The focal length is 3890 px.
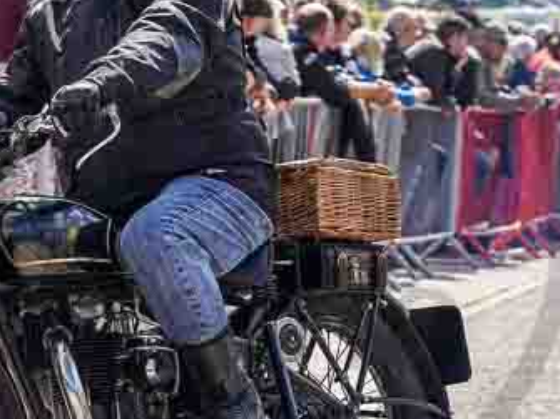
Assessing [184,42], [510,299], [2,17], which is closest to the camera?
[184,42]

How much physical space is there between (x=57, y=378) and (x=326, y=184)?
4.02 feet

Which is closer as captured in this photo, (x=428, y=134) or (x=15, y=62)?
(x=15, y=62)

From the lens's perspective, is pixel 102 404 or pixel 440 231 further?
pixel 440 231

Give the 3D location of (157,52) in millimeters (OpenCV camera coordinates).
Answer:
(-288, -370, 9173)

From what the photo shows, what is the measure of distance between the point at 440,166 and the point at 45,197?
17821mm

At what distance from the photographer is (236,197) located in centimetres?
961

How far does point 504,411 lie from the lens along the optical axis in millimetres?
15853

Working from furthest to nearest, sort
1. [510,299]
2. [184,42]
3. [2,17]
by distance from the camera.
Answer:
1. [510,299]
2. [2,17]
3. [184,42]

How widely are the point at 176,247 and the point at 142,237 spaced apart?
8 cm

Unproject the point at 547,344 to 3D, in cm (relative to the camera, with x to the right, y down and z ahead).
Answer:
(138, 70, 2005)

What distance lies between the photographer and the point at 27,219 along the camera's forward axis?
30.2 feet

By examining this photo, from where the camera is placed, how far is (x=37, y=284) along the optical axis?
925 cm

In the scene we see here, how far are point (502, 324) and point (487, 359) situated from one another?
2.70 m

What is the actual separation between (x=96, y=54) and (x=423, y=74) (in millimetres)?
17303

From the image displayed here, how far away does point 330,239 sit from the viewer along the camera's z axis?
33.3 feet

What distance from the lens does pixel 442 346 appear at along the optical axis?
35.0 feet

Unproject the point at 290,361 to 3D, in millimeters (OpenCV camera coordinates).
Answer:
(26, 391, 9995)

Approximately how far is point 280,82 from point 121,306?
10.8 m

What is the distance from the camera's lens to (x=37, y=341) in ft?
30.5

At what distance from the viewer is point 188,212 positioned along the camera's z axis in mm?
9369

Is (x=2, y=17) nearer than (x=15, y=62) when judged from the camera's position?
No

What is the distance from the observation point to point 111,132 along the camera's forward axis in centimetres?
938
